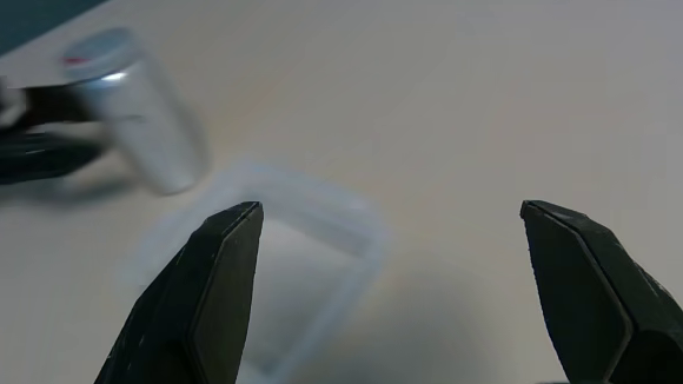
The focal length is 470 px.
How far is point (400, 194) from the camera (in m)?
0.29
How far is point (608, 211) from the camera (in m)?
0.24
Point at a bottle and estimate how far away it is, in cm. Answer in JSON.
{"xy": [125, 91], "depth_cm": 29.3}
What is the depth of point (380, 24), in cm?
46.4
